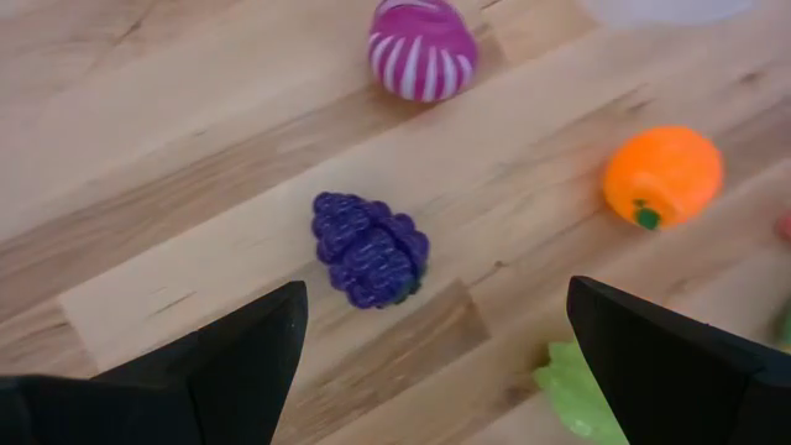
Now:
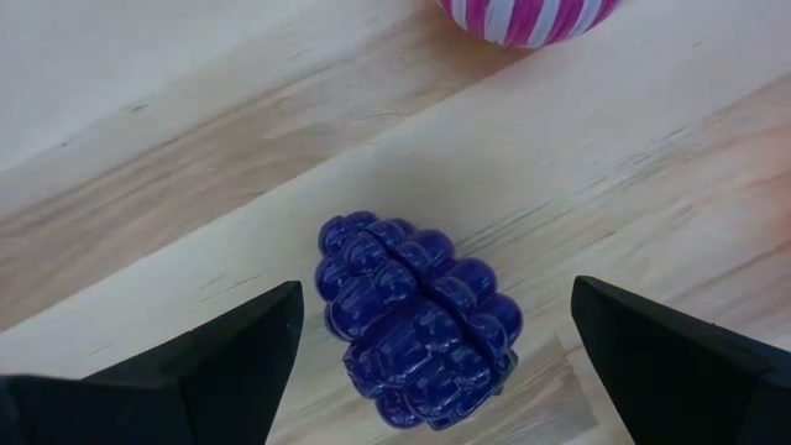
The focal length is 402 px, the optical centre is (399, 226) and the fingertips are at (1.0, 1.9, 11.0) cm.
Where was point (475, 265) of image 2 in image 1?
[403, 214]
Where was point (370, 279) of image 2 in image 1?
[344, 221]
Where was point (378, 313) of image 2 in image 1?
[350, 238]
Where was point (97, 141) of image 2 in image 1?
[172, 152]
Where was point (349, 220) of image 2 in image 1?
[331, 193]
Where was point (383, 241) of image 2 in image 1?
[352, 202]
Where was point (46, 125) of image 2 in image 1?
[141, 141]
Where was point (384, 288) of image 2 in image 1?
[353, 224]
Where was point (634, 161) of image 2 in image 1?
[495, 168]
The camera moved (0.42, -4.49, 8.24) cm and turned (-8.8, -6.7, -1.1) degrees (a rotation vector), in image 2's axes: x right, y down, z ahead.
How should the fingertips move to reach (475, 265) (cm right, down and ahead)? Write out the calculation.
In image 1: (403, 214)
Lens distortion: small
Corrected for the turn = (403, 214) rotated by (8.8, 6.7, 1.1) degrees = (452, 152)
Disparity in y = 152 - 265 = -113 px
Pixels from centre = 152 - 226 = -74 px
Depth = (focal length * move down - pixels from centre * move ahead) / disparity = (402 * (-4.49) - (-74) * 8.24) / (-113) = (-1804.98 - (-609.76)) / (-113) = -1195.22 / (-113) = 10.6 cm
Right of the camera = (x - centre x) * depth / focal length = (475 - 399) * 10.6 / 402 = 2.0 cm
Down from the camera = (y - centre y) * depth / focal length = (265 - 226) * 10.6 / 402 = 1.0 cm
Offset = (right, down, depth) - fingertips = (2.0, 1.0, 10.6) - (1.0, 1.9, 11.0) = (1.0, -0.9, -0.4) cm
Is that point where the fingertips would close? maybe
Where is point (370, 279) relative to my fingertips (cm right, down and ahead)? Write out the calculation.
In image 1: (344, 221)
Lens distortion: small
Corrected for the turn = (344, 221) rotated by (8.8, 6.7, 1.1) degrees = (392, 158)
Disparity in y = 158 - 279 = -121 px
Pixels from centre = 158 - 226 = -68 px
Depth = (focal length * move down - pixels from centre * move ahead) / disparity = (402 * (-4.49) - (-68) * 8.24) / (-121) = (-1804.98 - (-560.32)) / (-121) = -1244.66 / (-121) = 10.3 cm
Right of the camera = (x - centre x) * depth / focal length = (370 - 399) * 10.3 / 402 = -0.7 cm
Down from the camera = (y - centre y) * depth / focal length = (279 - 226) * 10.3 / 402 = 1.4 cm
Offset = (right, down, depth) - fingertips = (-0.7, 1.4, 10.3) - (1.0, 1.9, 11.0) = (-1.7, -0.5, -0.7) cm
Is that point where the fingertips would close? yes
